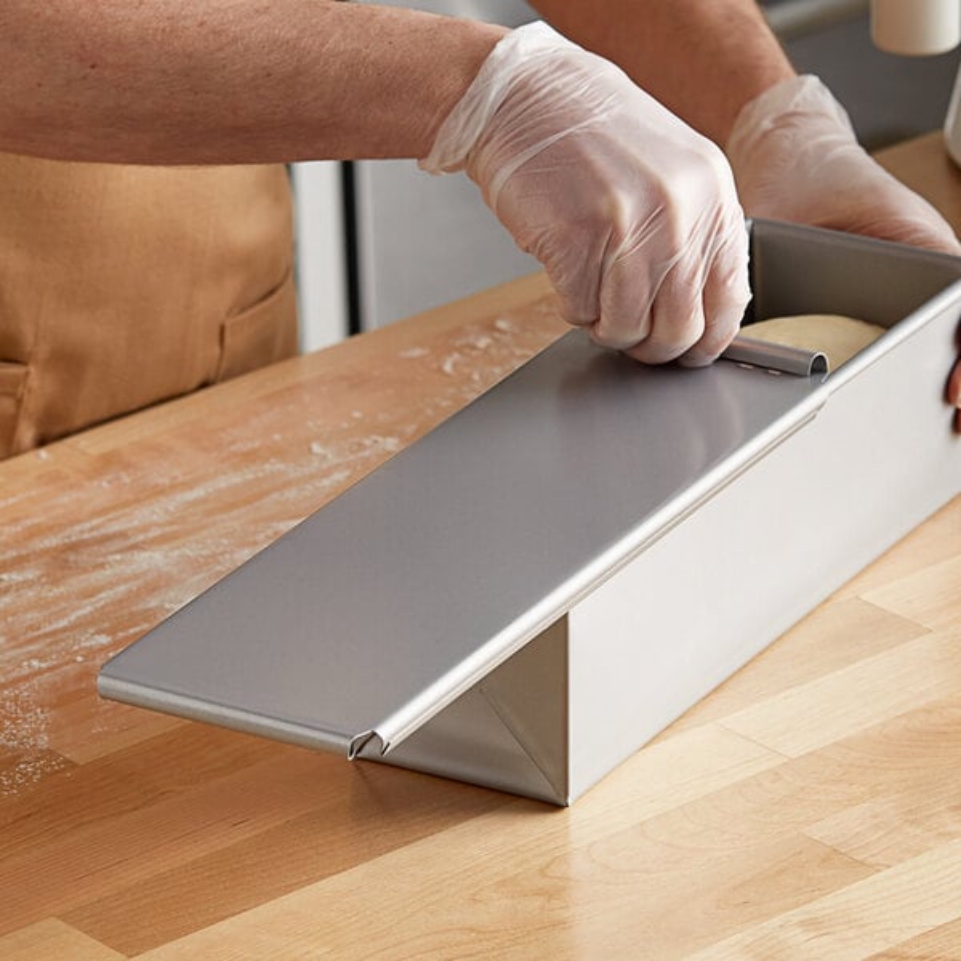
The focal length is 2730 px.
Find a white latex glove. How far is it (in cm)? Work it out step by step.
Location: (604, 196)
Edge pixels: (486, 61), (729, 340)
Apparent size = √((729 - 486)² + (340 - 61)²) = 370 px
Physical size ≈ 15.4 cm
Distance = focal length · physical size / apparent size = 2730 · 15.4 / 370 = 113.6 cm
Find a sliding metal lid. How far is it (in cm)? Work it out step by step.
Location: (458, 550)
Edge pixels: (119, 697), (804, 377)
Apparent size = √((804 - 119)² + (697 - 377)²) = 756 px
Physical size ≈ 27.9 cm
Distance = focal length · physical size / apparent size = 2730 · 27.9 / 756 = 100.8 cm
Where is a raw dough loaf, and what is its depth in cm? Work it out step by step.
Location: (817, 333)
Edge pixels: (742, 329), (884, 332)
Apparent size = √((884 - 742)² + (332 - 329)²) = 142 px
Physical size ≈ 6.3 cm
Distance = focal length · physical size / apparent size = 2730 · 6.3 / 142 = 121.1 cm
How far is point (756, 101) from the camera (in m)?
1.409
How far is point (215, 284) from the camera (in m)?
1.452
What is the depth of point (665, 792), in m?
1.037
